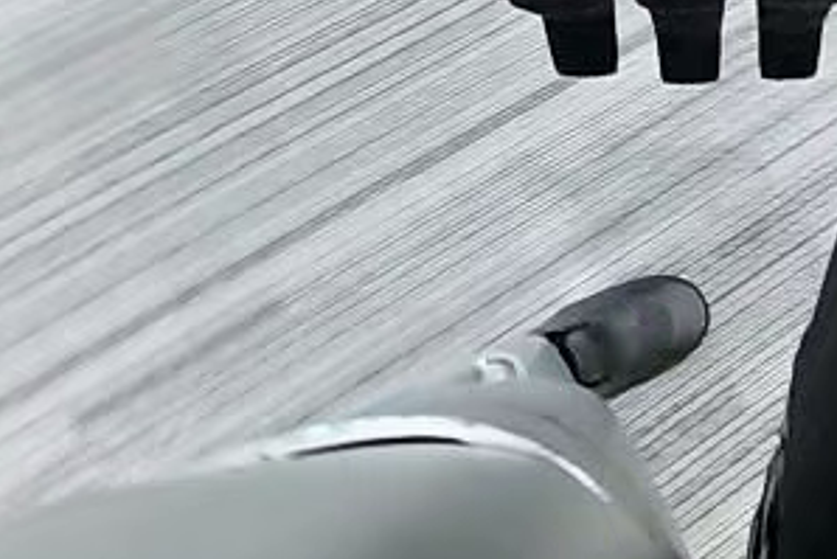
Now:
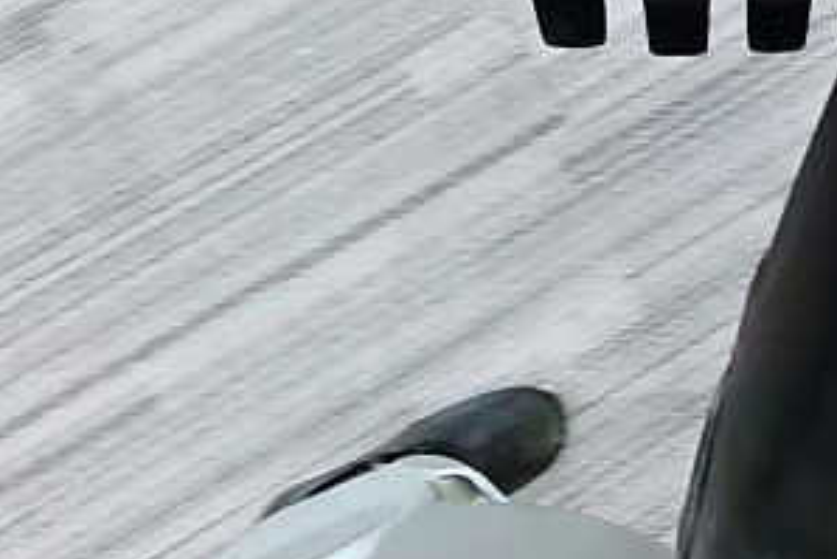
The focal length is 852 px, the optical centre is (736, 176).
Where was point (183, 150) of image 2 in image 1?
[286, 42]
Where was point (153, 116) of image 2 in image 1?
[246, 6]
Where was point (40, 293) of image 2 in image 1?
[134, 194]
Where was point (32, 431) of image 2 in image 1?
[140, 340]
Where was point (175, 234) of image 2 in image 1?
[286, 130]
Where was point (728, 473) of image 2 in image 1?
on the gripper
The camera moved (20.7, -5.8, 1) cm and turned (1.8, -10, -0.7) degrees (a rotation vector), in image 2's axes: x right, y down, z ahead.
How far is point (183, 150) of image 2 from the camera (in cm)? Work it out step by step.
In image 1: (286, 42)
Lens distortion: small
With the camera's turn undone = (286, 42) rotated by (-1.8, 10, 0.7) degrees = (465, 74)
Parallax in x = 465 - 183 = 282 px
Pixels from centre = 465 - 736 = -271 px
Depth = (focal length · move right - pixels from centre · move ahead) / parallax = (852 · 20.7 - (-271) · 1) / 282 = (17636.4 - (-271)) / 282 = 17907.4 / 282 = 63.5 cm
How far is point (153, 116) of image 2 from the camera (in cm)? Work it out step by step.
In image 1: (246, 6)
Lens distortion: small
With the camera's turn undone = (246, 6) rotated by (-1.8, 10, 0.7) degrees = (431, 41)
Parallax in x = 431 - 153 = 278 px
Pixels from centre = 431 - 736 = -305 px
Depth = (focal length · move right - pixels from centre · move ahead) / parallax = (852 · 20.7 - (-305) · 1) / 278 = (17636.4 - (-305)) / 278 = 17941.4 / 278 = 64.5 cm
